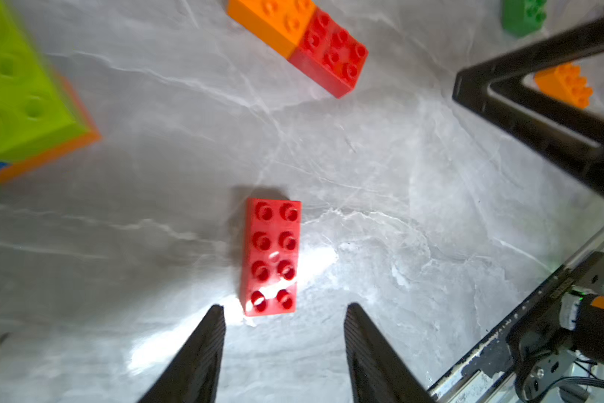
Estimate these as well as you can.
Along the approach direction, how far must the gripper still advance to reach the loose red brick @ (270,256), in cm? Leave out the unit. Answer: 5.1
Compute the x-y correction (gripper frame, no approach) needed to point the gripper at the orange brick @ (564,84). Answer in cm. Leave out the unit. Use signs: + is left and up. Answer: -30.6, 4.9
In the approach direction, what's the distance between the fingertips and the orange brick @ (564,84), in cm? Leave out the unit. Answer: 22.4
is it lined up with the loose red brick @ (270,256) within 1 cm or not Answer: No
